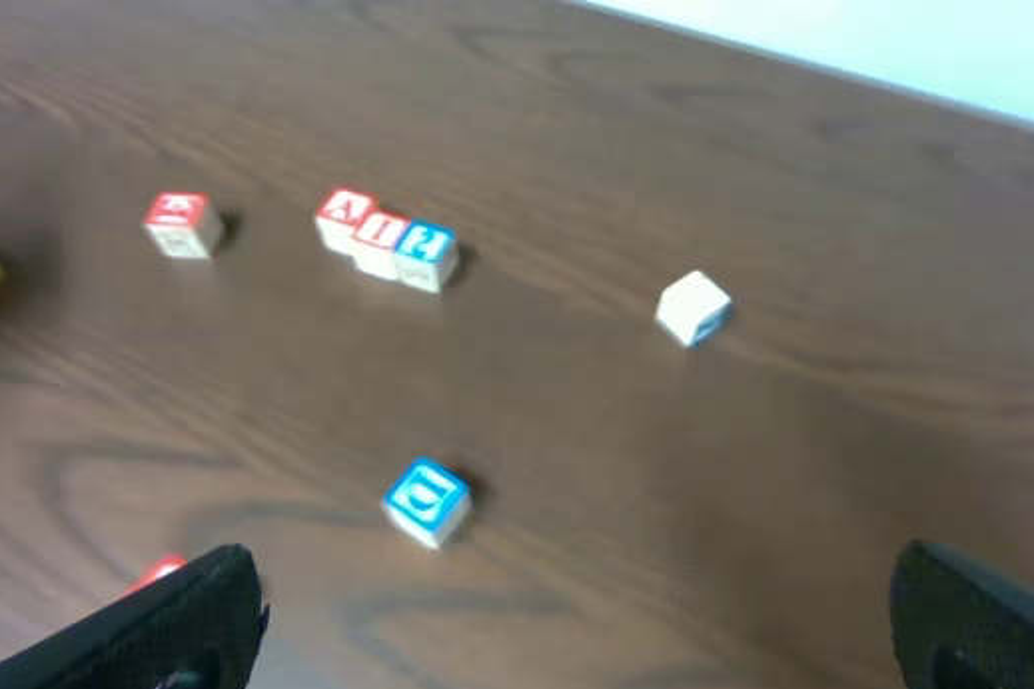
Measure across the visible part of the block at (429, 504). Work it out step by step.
True size: about 3.6 cm
Opposite edges: (400, 482), (458, 525)
Size in the image = sqrt((458 - 400)^2 + (525 - 482)^2) = 72 px
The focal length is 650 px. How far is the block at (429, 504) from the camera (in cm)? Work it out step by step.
Distance = focal length * true size / size in the image = 650 * 3.6 / 72 = 32.5 cm
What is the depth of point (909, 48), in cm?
56.3
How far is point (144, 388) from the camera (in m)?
0.38
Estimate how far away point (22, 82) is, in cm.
51.7
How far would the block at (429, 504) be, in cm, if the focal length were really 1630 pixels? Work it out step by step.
Distance = focal length * true size / size in the image = 1630 * 3.6 / 72 = 81.5 cm
